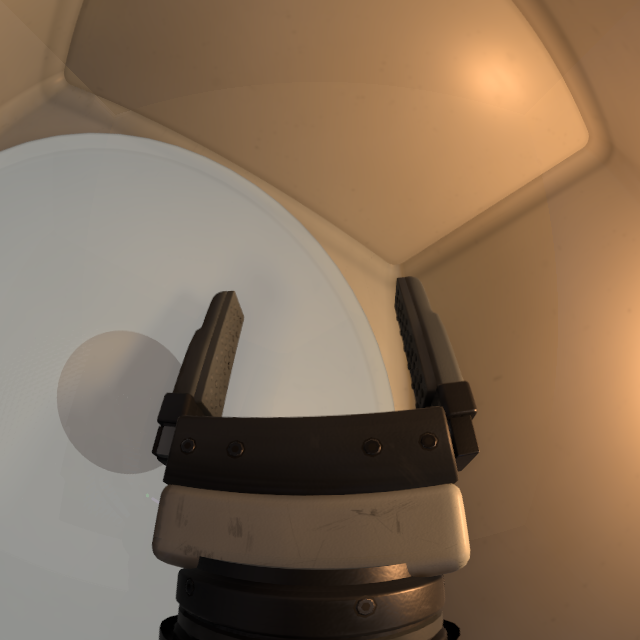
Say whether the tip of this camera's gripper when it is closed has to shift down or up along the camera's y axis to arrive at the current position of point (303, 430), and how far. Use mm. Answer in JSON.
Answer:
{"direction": "down", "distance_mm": 35}

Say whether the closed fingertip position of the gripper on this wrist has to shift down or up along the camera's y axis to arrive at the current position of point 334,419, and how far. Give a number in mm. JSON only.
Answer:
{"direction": "down", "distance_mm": 33}

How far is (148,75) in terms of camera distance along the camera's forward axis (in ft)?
0.403

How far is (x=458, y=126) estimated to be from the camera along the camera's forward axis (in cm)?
14.5

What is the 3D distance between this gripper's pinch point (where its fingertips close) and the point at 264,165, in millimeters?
115

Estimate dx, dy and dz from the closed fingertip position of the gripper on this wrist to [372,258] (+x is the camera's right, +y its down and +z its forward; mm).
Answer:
(45, -42, 116)

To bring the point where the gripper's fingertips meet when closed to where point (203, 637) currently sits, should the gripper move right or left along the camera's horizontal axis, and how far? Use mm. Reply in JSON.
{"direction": "left", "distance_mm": 18}

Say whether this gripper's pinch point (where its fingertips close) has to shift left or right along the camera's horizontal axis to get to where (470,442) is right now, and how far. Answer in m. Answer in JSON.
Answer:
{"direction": "right", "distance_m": 0.042}

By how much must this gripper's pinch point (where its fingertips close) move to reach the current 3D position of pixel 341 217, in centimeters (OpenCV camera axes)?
(1.8, -6.7, 8.8)

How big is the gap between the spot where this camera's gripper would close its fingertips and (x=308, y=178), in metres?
0.107

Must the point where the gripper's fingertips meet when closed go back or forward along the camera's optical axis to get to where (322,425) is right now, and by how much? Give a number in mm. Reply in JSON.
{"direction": "back", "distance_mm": 62}

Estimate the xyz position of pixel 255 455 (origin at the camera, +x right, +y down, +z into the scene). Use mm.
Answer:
(-15, 31, 64)

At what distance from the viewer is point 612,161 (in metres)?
0.112

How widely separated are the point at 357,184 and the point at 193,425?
0.181m

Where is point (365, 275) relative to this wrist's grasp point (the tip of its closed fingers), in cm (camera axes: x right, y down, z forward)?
(3.9, -2.6, 11.2)

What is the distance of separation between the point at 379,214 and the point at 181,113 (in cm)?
15.7

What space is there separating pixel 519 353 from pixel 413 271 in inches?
4.78

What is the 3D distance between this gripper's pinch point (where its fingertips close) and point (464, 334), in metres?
0.114

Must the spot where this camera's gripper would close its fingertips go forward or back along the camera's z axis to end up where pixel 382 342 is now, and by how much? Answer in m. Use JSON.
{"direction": "forward", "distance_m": 0.092}

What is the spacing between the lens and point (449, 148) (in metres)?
0.159
